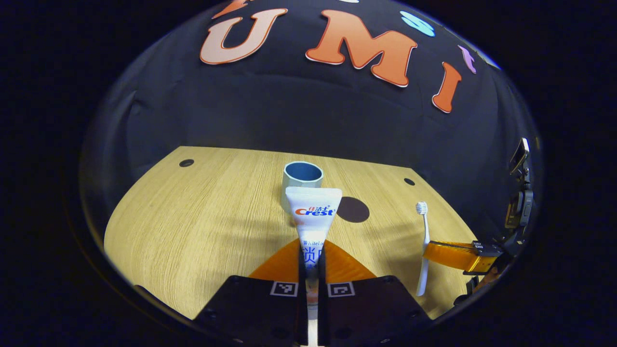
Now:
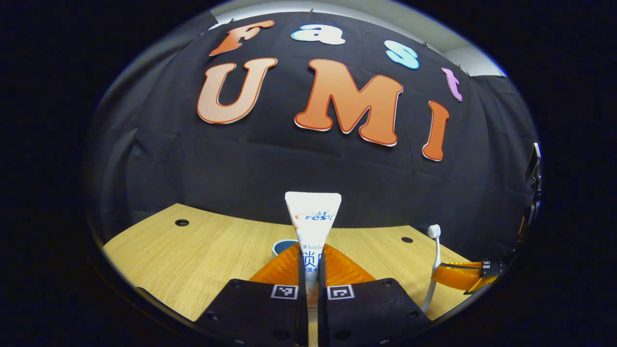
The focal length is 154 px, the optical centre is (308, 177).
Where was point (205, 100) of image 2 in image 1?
[209, 48]
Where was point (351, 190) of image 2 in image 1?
[359, 122]
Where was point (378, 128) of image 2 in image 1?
[390, 69]
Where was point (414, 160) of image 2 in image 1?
[423, 105]
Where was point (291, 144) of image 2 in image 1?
[301, 75]
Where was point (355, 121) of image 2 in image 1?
[367, 60]
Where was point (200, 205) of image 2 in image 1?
[204, 143]
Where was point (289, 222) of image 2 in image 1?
[296, 154]
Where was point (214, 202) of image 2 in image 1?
[219, 138]
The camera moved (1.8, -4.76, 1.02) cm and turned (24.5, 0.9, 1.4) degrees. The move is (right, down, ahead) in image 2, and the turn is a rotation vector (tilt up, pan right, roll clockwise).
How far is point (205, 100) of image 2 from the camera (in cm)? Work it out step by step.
Match in image 1: (209, 48)
Lens distortion: too large to triangulate
Depth by eye ≈ 41.5 cm
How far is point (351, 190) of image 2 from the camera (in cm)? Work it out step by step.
Match in image 1: (359, 122)
Lens distortion: too large to triangulate
Depth by eye ≈ 56.3 cm
